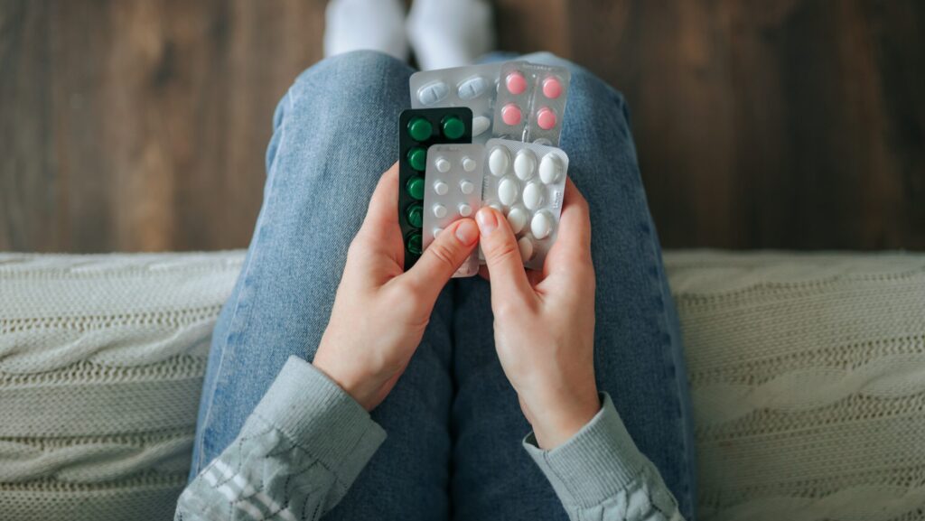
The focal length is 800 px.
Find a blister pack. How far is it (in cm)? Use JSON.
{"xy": [417, 162], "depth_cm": 49.3}
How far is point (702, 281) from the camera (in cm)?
58.4
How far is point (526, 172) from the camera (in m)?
0.50
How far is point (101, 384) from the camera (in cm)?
52.5
